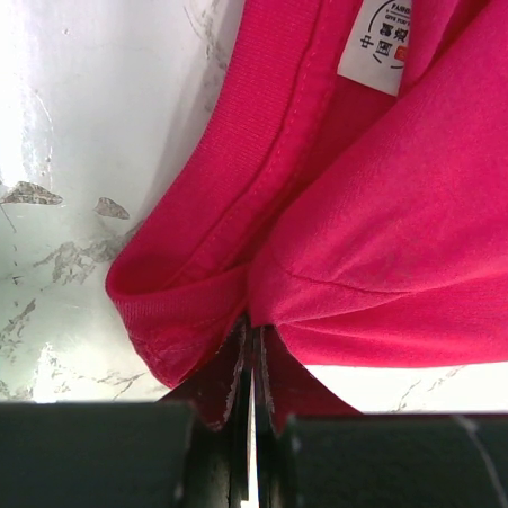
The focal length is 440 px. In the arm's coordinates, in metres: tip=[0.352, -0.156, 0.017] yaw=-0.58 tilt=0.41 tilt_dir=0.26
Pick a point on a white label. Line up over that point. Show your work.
White label: at (375, 53)
Where the gripper would land: (246, 312)
Gap right in the image ≈ 0.032 m
Gap up in the image ≈ 0.083 m
Image right, in the arm's axes = (cos(yaw), sin(yaw)) = (cos(-0.58), sin(-0.58)) = (0.836, -0.548)
Image up, in the arm's axes = (-sin(yaw), cos(yaw)) = (0.548, 0.836)
Move = gap right * image right + gap up * image up = 0.032 * (0.836, -0.548) + 0.083 * (0.548, 0.836) = (0.072, 0.052) m
Goal = tip + move = (0.352, -0.156) + (0.072, 0.052) = (0.424, -0.104) m
Length of the move = sqrt(0.072^2 + 0.052^2) = 0.089 m
Lined up to begin with (within 0.02 m)? 0.089 >= 0.02, so no
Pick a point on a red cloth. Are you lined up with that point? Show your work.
Red cloth: at (427, 225)
Where the gripper would land: (246, 312)
Gap right in the image ≈ 0.053 m
Gap up in the image ≈ 0.036 m
Image right, in the arm's axes = (cos(yaw), sin(yaw)) = (cos(-0.58), sin(-0.58)) = (0.836, -0.548)
Image up, in the arm's axes = (-sin(yaw), cos(yaw)) = (0.548, 0.836)
Move = gap right * image right + gap up * image up = 0.053 * (0.836, -0.548) + 0.036 * (0.548, 0.836) = (0.064, 0.001) m
Goal = tip + move = (0.352, -0.156) + (0.064, 0.001) = (0.416, -0.155) m
Length of the move = sqrt(0.064^2 + 0.001^2) = 0.064 m
Lined up (within 0.02 m)? 0.064 >= 0.02, so no
